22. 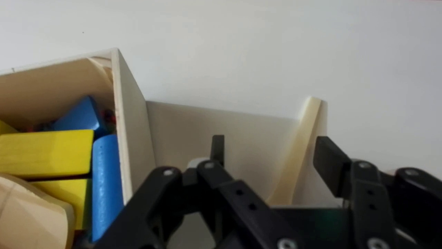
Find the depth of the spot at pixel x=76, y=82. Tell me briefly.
17.2 centimetres, roughly.

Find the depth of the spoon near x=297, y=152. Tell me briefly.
Somewhere near 19.3 centimetres.

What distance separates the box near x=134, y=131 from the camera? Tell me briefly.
Around 15.3 centimetres.

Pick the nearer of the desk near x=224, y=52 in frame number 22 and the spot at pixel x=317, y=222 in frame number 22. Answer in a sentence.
I'd say the spot at pixel x=317, y=222 in frame number 22.

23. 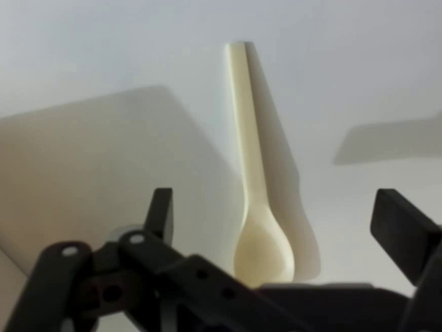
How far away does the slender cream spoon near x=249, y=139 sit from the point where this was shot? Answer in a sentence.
It's 21.0 centimetres away.

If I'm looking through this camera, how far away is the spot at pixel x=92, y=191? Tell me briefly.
20.1 centimetres, roughly.

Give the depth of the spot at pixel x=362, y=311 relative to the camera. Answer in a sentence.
The camera is 8.9 centimetres from the spot at pixel x=362, y=311.

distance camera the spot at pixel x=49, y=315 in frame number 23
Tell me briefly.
Roughly 8.2 centimetres from the viewpoint.

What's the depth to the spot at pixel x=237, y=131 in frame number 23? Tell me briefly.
21.1 centimetres.

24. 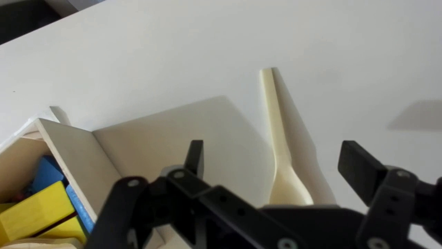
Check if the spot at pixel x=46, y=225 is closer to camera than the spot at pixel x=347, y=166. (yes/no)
No.

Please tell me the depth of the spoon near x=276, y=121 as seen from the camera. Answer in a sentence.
That's 22.2 centimetres.

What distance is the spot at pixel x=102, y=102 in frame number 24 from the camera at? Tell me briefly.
25.9 centimetres or so.

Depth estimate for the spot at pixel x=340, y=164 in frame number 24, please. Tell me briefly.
15.9 centimetres or so.

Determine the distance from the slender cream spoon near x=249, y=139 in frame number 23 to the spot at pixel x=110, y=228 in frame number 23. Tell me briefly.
Roughly 9.2 centimetres.

